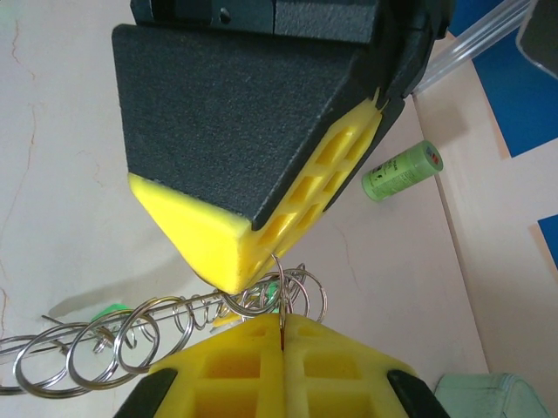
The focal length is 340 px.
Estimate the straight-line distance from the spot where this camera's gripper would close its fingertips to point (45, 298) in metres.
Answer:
0.226

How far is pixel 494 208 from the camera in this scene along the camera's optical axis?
623 mm

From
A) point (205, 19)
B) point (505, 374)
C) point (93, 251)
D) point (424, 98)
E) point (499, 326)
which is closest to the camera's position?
point (205, 19)

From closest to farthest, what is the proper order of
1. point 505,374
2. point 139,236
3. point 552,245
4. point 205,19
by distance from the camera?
point 205,19
point 139,236
point 505,374
point 552,245

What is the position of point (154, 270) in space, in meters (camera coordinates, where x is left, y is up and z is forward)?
(0.106, -0.053, 0.296)

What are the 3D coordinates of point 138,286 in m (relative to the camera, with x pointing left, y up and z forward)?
(0.115, -0.065, 0.283)

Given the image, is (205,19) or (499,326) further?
(499,326)

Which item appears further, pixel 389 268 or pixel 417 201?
pixel 417 201

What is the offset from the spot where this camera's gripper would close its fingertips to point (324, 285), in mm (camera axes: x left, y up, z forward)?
(-55, -56, 310)

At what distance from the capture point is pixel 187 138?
0.070 metres

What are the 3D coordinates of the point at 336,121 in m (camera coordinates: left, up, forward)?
(-0.011, 0.016, 0.063)

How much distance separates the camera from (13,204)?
25.3cm

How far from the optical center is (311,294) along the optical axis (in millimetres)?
387

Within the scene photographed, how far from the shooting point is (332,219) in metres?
0.458

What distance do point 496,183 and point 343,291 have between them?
1.364 feet

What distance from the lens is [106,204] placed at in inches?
11.53

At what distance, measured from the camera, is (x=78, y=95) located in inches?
12.41

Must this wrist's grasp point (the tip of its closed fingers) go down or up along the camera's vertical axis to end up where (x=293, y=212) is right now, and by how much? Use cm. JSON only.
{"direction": "up", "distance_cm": 3.3}

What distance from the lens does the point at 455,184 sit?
69.4 cm

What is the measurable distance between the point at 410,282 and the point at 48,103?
49.2 cm

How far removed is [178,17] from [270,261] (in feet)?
0.217

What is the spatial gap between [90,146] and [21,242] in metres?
0.100

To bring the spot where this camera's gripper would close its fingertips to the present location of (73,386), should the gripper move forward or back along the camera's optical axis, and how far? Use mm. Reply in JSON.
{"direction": "forward", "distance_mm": 139}

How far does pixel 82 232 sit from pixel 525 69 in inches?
30.18

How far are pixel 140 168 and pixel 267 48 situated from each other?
0.039 meters

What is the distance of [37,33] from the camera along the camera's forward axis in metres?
0.315

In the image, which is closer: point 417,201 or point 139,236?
point 139,236
